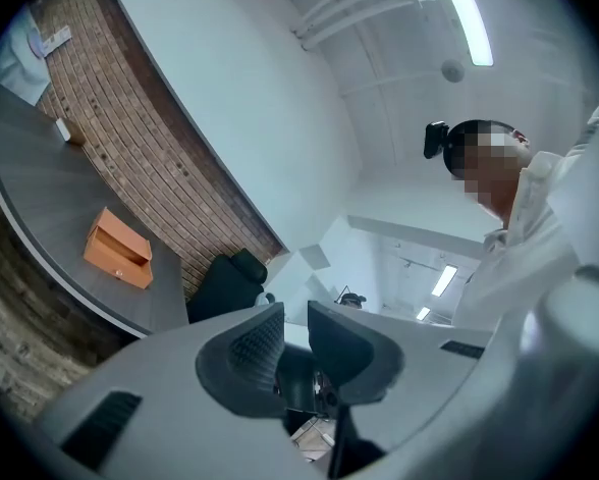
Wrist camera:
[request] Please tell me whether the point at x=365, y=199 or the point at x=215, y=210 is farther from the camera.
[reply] point at x=365, y=199
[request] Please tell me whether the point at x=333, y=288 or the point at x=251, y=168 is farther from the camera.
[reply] point at x=333, y=288
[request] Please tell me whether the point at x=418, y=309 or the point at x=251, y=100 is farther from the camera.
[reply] point at x=418, y=309
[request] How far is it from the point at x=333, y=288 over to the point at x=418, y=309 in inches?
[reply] 163.3
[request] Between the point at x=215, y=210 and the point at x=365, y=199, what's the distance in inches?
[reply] 60.9
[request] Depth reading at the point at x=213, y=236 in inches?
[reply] 42.0
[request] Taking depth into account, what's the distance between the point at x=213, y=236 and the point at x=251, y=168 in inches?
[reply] 22.9
